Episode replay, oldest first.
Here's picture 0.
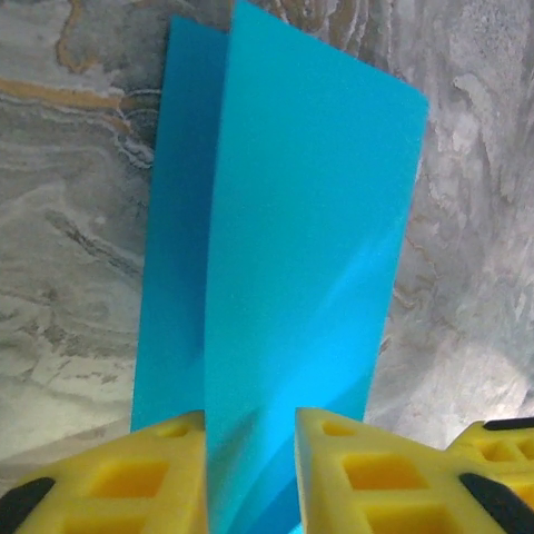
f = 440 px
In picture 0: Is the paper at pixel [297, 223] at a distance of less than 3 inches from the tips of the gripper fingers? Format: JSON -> {"estimate": true}
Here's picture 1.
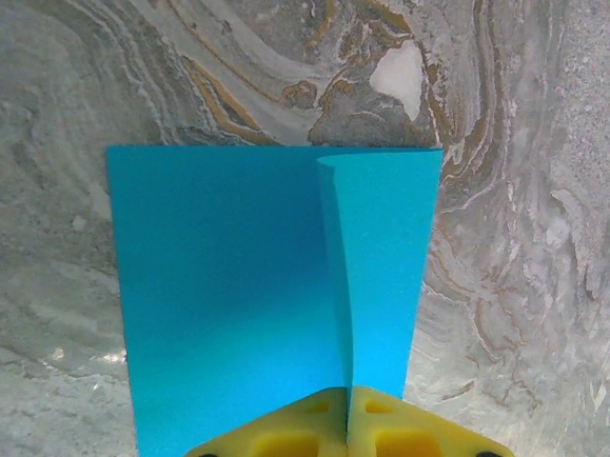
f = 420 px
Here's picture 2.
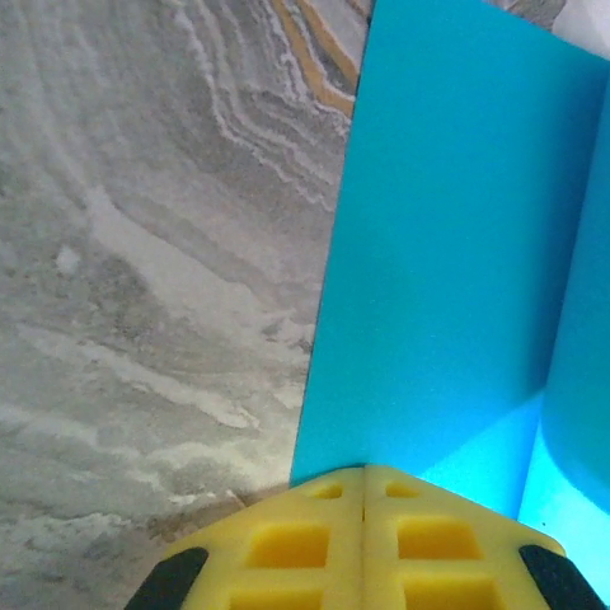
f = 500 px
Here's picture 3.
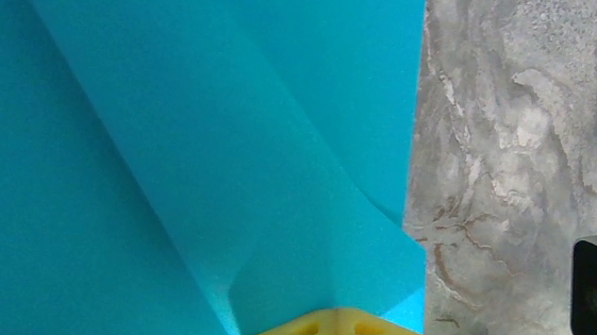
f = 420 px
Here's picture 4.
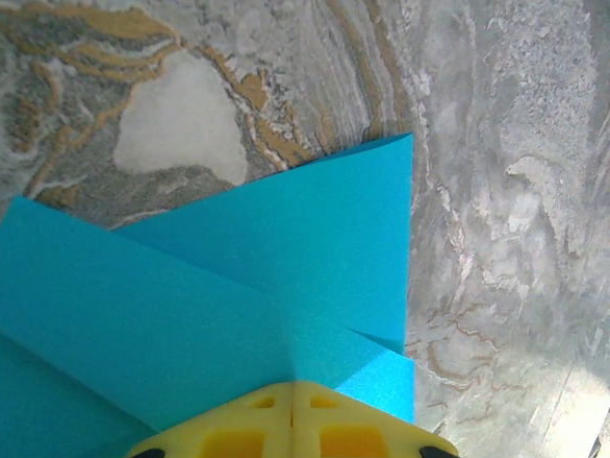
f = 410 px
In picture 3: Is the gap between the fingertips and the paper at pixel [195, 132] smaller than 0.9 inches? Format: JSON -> {"estimate": false}
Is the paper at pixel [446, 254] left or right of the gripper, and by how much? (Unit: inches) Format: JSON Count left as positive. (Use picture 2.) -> {"left_in": -0.6}
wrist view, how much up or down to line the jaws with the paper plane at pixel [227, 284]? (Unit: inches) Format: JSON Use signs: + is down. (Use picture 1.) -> {"down_in": -0.8}
